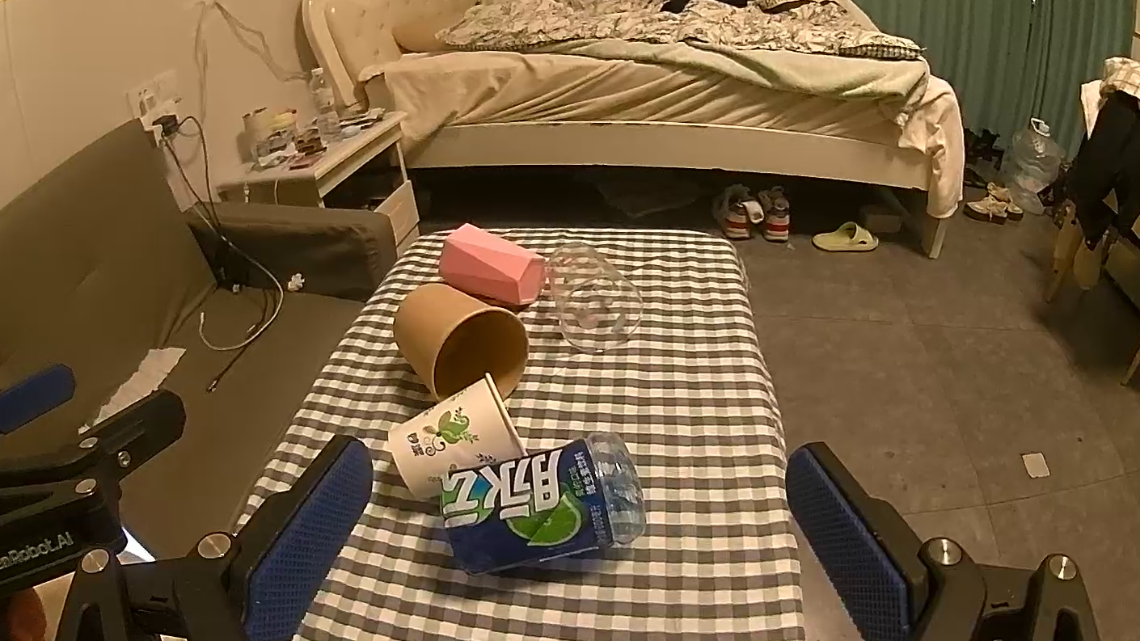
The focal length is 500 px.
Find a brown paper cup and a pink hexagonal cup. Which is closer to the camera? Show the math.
Brown paper cup: pixel (430, 340), depth ≈ 34.6 cm
Pink hexagonal cup: pixel (480, 263), depth ≈ 47.3 cm
Depths: 34.6 < 47.3
Answer: brown paper cup
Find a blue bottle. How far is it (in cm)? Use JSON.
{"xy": [565, 501], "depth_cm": 25.4}
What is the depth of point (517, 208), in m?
1.792
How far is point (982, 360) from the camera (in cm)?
103.4
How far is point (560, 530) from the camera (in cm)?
25.2
